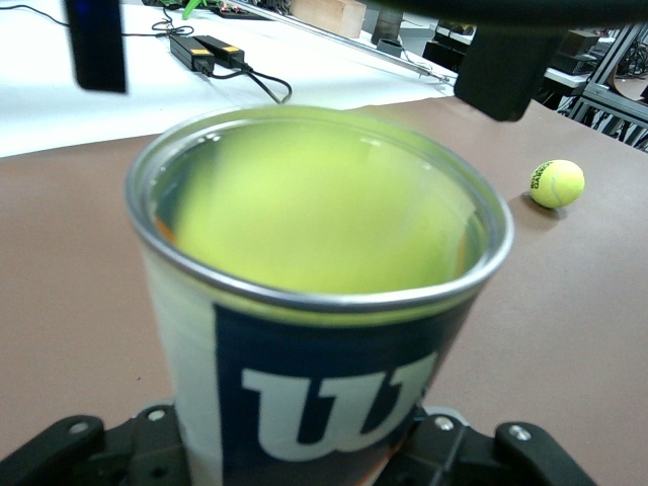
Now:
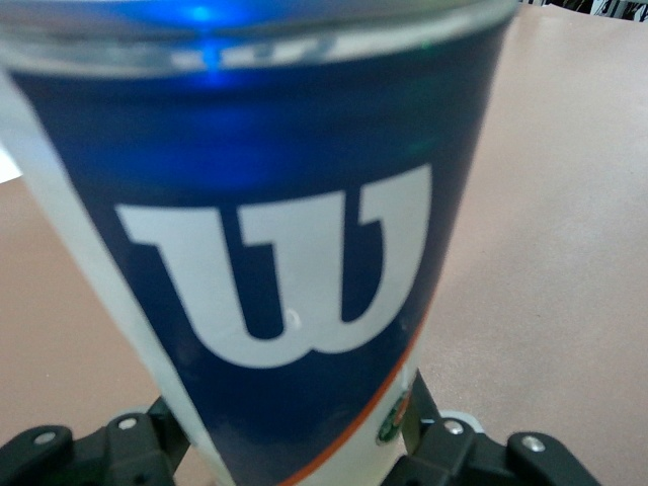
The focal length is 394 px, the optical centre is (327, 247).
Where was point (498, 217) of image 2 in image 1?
hidden
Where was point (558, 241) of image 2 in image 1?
[494, 324]
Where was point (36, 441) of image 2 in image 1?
on the gripper
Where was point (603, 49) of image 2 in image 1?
[562, 148]
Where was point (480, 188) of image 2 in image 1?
hidden
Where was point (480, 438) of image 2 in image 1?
on the gripper
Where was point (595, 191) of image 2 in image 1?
[533, 283]
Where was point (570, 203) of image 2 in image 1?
[511, 289]
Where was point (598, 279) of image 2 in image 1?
[521, 366]
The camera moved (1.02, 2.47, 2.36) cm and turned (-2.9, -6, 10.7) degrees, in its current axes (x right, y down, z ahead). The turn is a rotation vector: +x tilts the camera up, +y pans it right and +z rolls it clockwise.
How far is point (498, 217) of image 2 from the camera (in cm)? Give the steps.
In image 1: hidden, so can't triangulate
Depth: about 34.2 cm
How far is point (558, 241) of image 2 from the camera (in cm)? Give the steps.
In image 1: (494, 324)
Lens distortion: small
With the camera's turn undone = (494, 324) rotated by (2.9, 6, -10.7) degrees = (554, 269)
Shift in y = 269 - 241 = 28 px
Pixels from centre = 269 - 247 = 22 px
Depth = (focal length * move down - pixels from centre * move ahead) / shift = (394 * 2.47 - 22 * 2.36) / 28 = (973.18 - 51.92) / 28 = 921.26 / 28 = 32.9 cm
